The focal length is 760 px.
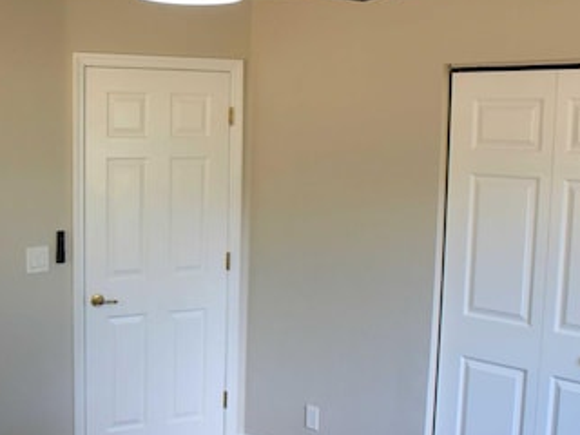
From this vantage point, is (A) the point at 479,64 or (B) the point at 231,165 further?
(B) the point at 231,165

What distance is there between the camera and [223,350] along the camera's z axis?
4001mm

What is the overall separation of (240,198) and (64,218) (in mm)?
929

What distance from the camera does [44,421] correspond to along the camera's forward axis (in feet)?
11.5

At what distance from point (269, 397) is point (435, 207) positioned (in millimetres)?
1369

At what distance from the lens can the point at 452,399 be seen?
137 inches

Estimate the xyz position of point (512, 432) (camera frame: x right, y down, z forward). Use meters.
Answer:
(0.92, 0.90, 3.35)

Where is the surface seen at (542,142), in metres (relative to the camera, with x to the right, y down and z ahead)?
(0.99, -0.30, 3.17)

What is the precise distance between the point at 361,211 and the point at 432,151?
0.43 m

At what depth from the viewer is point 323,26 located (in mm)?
3647

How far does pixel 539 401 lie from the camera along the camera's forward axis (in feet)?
10.7

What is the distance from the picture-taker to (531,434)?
3.29 m

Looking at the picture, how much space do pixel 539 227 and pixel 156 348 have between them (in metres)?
1.87

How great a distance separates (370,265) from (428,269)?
28 centimetres

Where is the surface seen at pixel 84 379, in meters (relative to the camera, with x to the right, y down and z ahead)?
(-1.00, 0.79, 3.61)

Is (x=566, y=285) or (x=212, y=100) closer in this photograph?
(x=566, y=285)

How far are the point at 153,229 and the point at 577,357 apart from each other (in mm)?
1938

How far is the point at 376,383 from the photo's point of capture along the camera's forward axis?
3.63 meters

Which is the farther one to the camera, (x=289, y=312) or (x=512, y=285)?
(x=289, y=312)

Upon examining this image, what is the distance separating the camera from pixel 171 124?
3.69 meters

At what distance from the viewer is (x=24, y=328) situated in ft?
11.1
